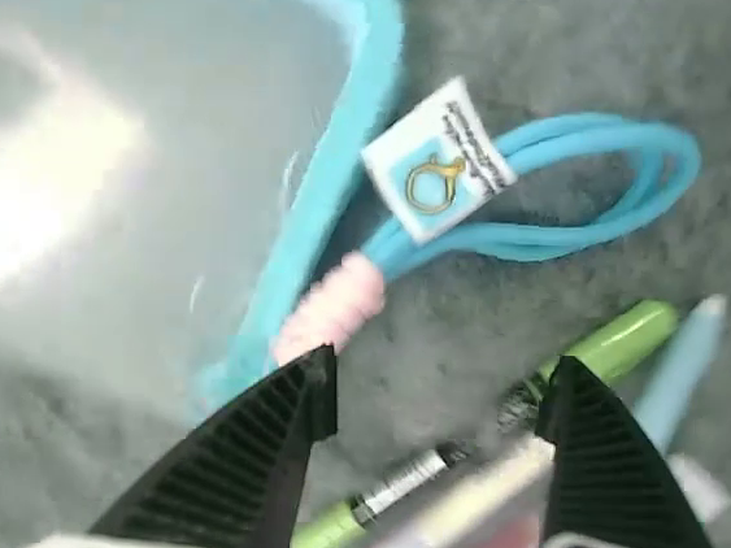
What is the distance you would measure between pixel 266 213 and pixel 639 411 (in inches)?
5.24

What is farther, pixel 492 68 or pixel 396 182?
pixel 492 68

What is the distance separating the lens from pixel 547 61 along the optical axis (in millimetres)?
164

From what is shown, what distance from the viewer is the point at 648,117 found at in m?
0.168

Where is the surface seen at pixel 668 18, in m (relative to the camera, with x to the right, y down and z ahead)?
(0.085, -0.072, 0.162)

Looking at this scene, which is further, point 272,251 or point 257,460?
point 272,251

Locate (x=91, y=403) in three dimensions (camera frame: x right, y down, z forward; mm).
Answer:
(-85, 40, 186)

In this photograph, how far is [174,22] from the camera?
15.7 cm

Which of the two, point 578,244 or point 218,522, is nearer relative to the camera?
point 218,522

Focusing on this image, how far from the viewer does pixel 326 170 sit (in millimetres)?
152

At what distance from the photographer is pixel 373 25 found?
147mm

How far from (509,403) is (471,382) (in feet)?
0.047

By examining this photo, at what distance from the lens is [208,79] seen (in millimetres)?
161

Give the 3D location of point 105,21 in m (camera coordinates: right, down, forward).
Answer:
(-0.068, -0.067, 0.157)

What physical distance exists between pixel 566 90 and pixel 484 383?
0.301 feet

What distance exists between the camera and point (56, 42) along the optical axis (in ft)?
0.520

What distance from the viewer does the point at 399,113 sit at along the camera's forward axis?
0.165m

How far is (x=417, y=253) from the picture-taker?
156 mm

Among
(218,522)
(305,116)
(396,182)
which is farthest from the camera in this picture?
(305,116)

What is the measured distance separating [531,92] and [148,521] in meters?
0.143

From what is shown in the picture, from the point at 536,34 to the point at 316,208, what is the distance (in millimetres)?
79

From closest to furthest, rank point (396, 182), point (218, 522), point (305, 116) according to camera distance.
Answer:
point (218, 522), point (396, 182), point (305, 116)
